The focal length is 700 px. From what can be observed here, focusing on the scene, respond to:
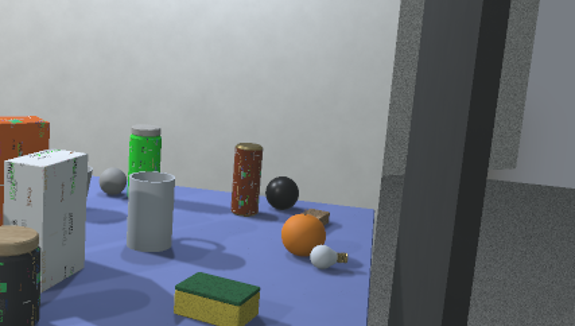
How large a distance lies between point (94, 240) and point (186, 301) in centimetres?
31.7

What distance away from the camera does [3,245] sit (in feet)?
2.469

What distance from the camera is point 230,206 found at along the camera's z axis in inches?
52.51

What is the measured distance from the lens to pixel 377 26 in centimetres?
162.4

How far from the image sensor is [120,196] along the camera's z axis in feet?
4.546

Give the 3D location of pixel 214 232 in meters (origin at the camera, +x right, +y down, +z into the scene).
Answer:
(-0.127, 0.120, 1.209)

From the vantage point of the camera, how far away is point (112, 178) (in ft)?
4.461

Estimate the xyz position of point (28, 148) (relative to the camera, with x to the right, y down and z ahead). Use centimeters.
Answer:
(-36.6, -2.0, 97.6)

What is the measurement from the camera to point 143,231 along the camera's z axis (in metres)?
1.076

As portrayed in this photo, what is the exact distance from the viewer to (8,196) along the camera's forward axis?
0.886 meters

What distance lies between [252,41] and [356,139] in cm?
34.5

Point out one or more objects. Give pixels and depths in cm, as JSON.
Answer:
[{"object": "can", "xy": [247, 179], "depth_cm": 130.0}, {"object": "jar", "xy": [6, 280], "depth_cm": 75.9}, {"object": "bulb", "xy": [326, 256], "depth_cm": 105.9}]

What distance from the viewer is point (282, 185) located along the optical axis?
1.354 m
